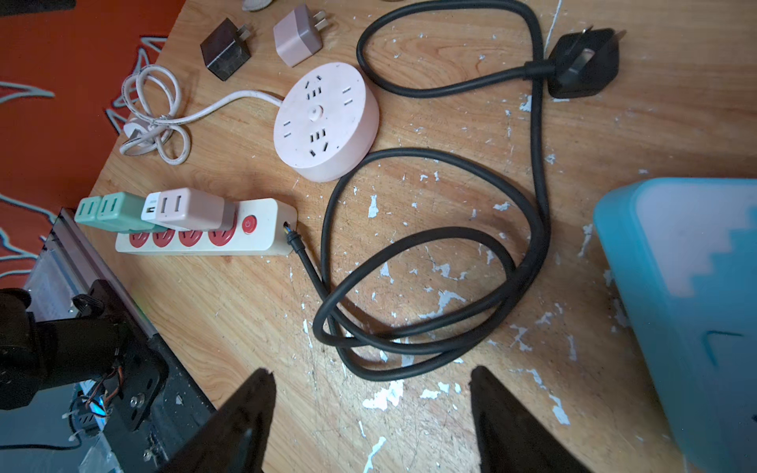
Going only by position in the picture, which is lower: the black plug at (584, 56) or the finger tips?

The finger tips are lower in the picture.

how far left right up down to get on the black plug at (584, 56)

It needs 132 millimetres right and 105 millimetres up.

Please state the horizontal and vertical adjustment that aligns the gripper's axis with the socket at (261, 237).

The gripper should go 100 millimetres left and 24 millimetres down.

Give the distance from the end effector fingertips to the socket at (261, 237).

That's about 180 millimetres.

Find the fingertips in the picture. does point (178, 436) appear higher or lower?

Point (178, 436) is lower in the picture.

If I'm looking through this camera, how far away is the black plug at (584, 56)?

About 164 millimetres from the camera.

